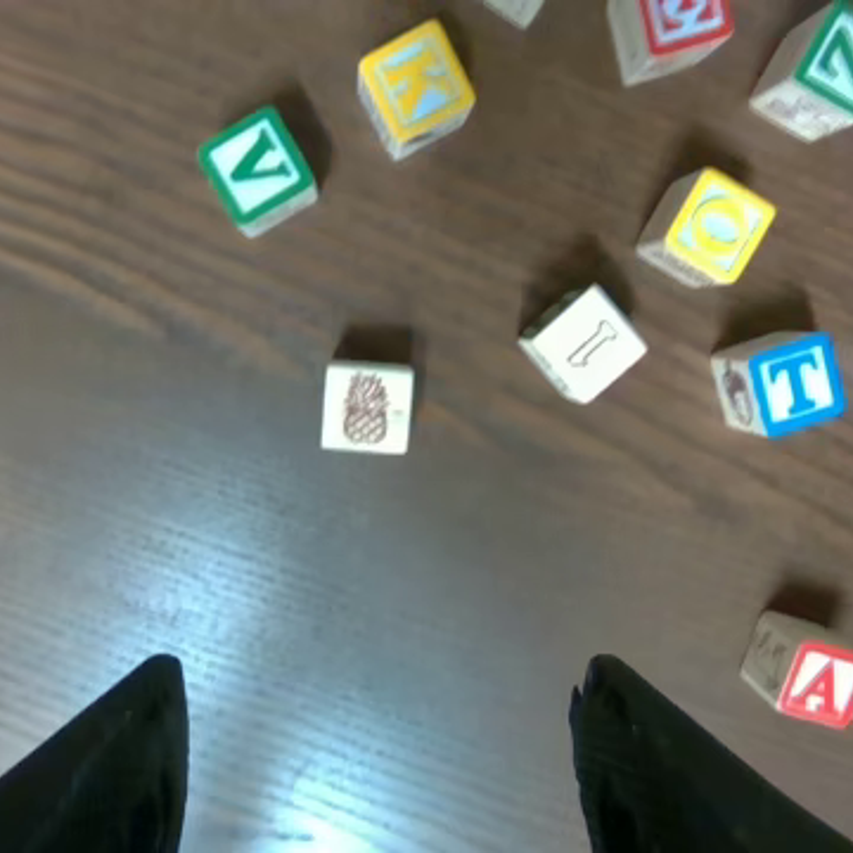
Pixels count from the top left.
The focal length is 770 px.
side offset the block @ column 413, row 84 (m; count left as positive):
-0.013
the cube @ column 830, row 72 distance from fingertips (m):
0.272
